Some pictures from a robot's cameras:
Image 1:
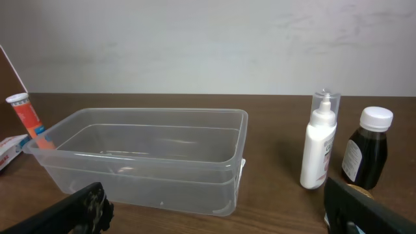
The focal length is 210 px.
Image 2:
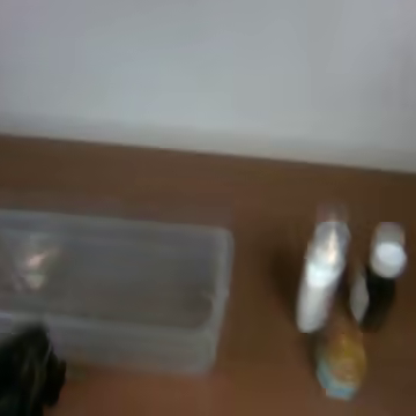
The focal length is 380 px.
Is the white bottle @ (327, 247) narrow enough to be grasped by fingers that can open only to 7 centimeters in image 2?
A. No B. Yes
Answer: B. Yes
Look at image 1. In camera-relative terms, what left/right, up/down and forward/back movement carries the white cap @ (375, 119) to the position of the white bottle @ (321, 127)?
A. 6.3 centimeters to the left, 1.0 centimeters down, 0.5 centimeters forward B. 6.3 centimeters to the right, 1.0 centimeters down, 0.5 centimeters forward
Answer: A. 6.3 centimeters to the left, 1.0 centimeters down, 0.5 centimeters forward
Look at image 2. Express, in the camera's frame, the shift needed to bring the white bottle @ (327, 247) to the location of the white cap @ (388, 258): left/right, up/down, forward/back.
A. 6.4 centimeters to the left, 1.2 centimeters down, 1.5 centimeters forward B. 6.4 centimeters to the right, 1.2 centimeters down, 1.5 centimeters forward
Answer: B. 6.4 centimeters to the right, 1.2 centimeters down, 1.5 centimeters forward
